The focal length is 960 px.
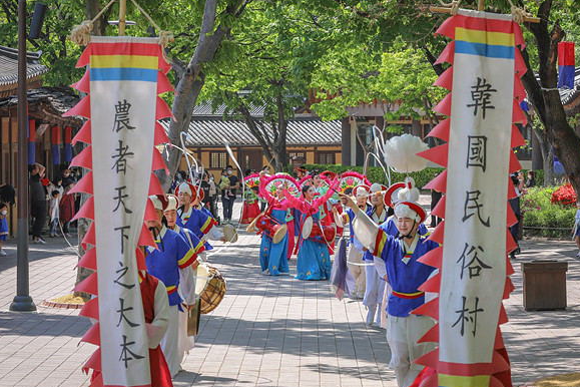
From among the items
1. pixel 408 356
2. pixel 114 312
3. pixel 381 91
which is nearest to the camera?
pixel 114 312

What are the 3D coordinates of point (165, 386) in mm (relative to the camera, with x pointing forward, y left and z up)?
(6603, 855, -1327)

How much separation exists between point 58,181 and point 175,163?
43.5 ft

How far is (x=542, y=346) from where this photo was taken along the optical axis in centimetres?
1125

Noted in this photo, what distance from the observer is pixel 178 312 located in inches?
374

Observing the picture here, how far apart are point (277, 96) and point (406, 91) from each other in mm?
6495

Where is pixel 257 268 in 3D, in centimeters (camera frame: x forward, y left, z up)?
(2047, 68, -159)

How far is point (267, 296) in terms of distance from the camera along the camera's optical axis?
52.4 feet

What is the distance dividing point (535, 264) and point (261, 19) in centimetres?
1739

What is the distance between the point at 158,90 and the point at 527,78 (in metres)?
6.77

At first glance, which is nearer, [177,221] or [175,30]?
[177,221]

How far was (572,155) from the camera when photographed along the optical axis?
37.6 ft

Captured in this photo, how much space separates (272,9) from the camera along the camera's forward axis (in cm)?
2125

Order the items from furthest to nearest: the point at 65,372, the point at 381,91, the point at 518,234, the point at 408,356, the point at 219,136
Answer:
the point at 219,136 → the point at 381,91 → the point at 518,234 → the point at 65,372 → the point at 408,356

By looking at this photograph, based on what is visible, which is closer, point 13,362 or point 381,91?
point 13,362

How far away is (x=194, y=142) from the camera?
54.7 metres

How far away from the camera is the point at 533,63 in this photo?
2960cm

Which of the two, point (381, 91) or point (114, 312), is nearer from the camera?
point (114, 312)

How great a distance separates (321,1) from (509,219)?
38.5 ft

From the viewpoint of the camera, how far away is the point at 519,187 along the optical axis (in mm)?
21482

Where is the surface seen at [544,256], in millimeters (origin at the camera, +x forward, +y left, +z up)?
(21327, -5682, -1398)

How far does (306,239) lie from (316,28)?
18.7ft

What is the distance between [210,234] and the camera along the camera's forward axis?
11957 mm
